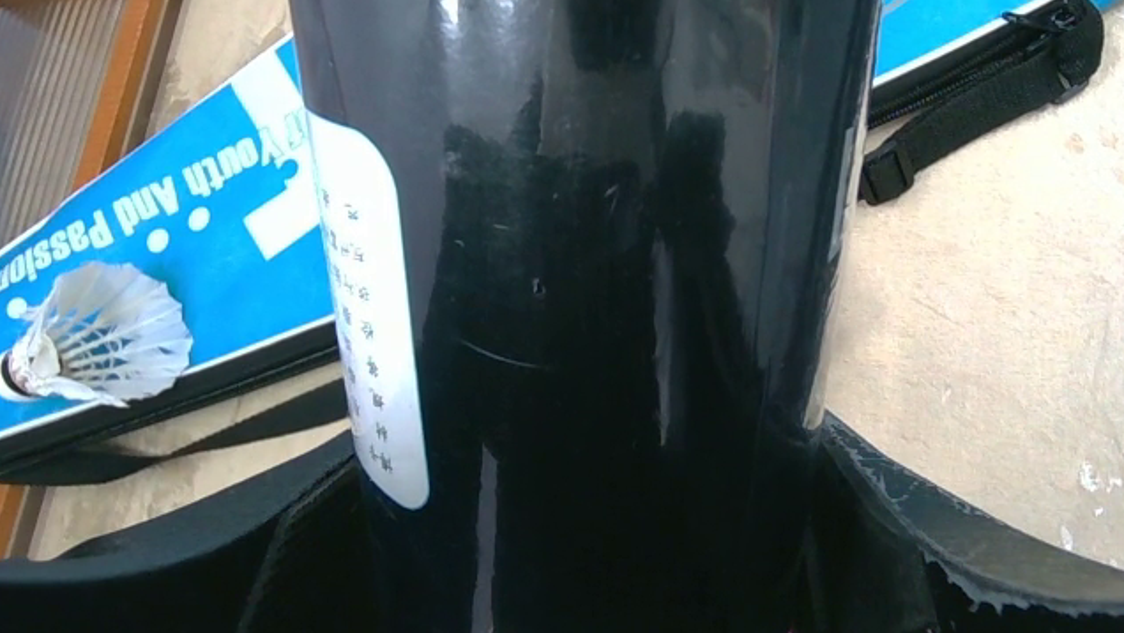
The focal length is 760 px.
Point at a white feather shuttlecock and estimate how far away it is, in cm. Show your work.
Pixel: (101, 349)
Edges: (91, 400), (105, 264)
Apparent size = √((105 − 91)² + (400 − 264)²) = 137 px
Physical size ≈ 6.2 cm
Distance from the camera = focal length × physical size ÷ apparent size = 760 × 6.2 ÷ 137 = 34.4 cm
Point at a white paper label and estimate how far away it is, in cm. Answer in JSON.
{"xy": [356, 183], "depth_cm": 7.1}
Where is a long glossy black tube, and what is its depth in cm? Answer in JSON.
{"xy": [585, 18], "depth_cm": 6.0}
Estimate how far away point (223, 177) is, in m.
0.381
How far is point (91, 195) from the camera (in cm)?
38.9
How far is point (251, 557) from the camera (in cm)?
8.3
